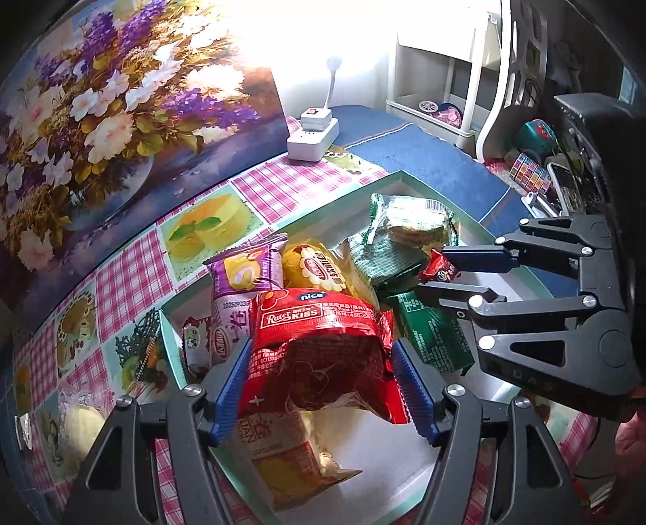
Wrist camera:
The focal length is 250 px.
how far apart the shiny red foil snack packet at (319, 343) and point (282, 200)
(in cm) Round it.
22 centimetres

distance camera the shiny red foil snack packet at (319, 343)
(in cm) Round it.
9 centimetres

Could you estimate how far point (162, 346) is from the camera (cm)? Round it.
19 centimetres

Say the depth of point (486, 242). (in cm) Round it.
21 centimetres

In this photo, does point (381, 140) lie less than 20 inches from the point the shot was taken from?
yes

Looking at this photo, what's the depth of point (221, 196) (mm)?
298 millimetres

